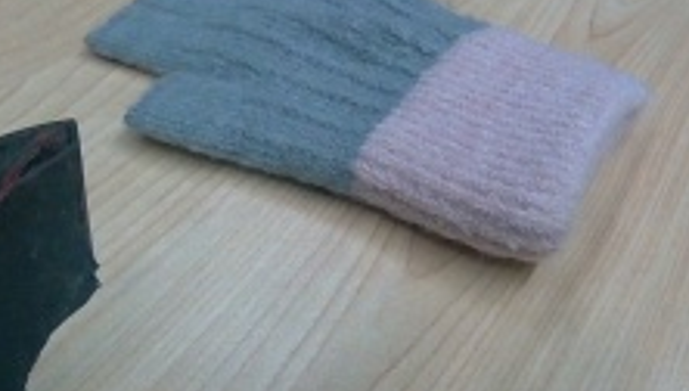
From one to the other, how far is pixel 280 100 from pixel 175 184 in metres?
0.04

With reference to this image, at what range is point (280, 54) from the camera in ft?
0.65

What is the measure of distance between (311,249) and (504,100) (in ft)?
0.21

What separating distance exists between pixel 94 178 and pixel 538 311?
0.374 ft

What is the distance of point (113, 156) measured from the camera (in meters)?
0.18

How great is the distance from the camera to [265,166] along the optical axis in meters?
0.17

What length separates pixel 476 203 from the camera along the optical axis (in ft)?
0.51

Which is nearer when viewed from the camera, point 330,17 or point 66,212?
point 66,212

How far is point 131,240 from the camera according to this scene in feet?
0.53

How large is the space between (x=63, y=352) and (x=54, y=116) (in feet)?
0.26

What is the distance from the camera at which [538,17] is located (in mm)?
243

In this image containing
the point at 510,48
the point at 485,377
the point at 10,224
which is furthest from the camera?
the point at 510,48

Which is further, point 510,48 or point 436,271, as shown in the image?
point 510,48

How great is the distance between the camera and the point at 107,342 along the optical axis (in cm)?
14.3

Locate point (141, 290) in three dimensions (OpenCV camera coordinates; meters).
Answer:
(-0.045, 0.021, 0.152)

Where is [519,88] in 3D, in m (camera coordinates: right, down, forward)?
(0.047, -0.029, 0.179)

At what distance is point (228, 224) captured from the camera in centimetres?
16.6

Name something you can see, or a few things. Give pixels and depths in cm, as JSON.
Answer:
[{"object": "pink cuff", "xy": [498, 141], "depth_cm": 16.4}]
